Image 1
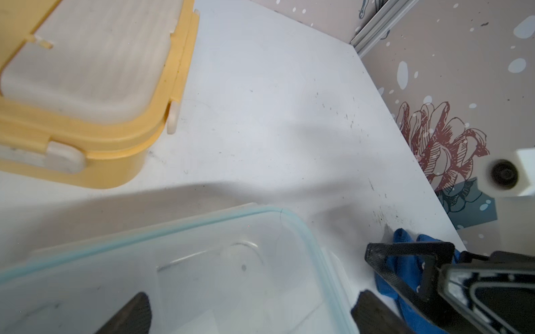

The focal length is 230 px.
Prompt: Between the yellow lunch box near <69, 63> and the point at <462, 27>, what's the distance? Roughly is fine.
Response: 28 in

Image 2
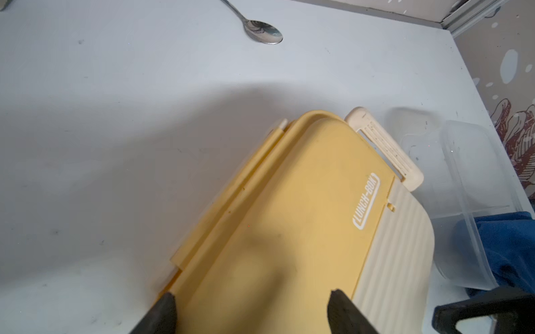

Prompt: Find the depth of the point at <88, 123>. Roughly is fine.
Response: 6 in

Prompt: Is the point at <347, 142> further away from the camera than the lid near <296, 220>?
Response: yes

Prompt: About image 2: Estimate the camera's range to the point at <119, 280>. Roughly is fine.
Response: 6 in

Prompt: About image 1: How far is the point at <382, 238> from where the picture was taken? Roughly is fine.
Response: 13 in

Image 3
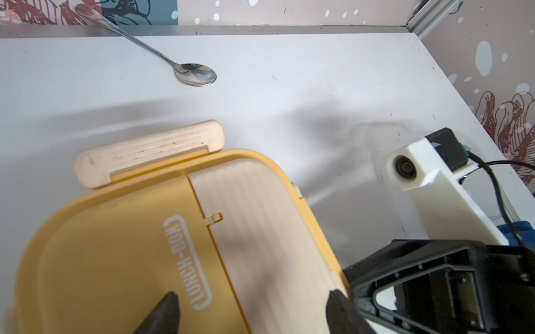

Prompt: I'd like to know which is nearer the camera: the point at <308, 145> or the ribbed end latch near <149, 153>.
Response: the ribbed end latch near <149, 153>

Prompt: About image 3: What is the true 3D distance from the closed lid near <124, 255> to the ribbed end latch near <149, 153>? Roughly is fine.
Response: 2 in

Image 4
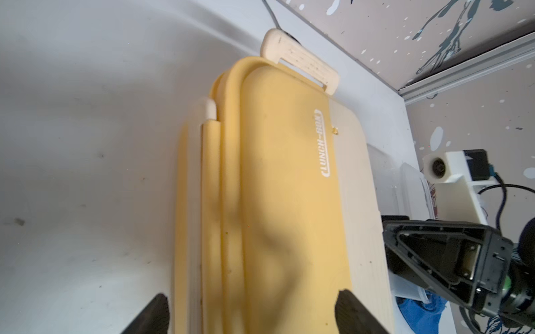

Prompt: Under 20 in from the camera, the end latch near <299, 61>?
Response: yes

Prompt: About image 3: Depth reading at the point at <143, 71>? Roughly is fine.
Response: 9 in

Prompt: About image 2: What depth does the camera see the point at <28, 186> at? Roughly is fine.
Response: 5 in

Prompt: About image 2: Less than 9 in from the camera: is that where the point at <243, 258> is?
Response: yes

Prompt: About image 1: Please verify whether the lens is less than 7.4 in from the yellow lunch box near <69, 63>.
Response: yes

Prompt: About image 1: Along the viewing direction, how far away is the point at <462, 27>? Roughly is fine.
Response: 21 in

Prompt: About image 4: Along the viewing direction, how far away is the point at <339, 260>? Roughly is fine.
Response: 5 in

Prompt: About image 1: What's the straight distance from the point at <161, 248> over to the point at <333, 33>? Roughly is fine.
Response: 27 in

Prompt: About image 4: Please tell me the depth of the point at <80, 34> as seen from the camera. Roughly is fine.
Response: 6 in

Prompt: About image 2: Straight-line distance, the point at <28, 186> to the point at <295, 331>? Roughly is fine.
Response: 7 in

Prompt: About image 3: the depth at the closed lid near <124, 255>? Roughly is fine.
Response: 4 in

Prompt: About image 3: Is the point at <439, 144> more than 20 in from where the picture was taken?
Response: no

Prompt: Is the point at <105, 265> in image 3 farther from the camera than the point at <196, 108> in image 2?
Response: no

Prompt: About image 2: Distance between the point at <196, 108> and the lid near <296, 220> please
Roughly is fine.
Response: 6 in

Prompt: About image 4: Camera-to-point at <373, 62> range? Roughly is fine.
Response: 23 in

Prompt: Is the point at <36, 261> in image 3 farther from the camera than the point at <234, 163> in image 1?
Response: no

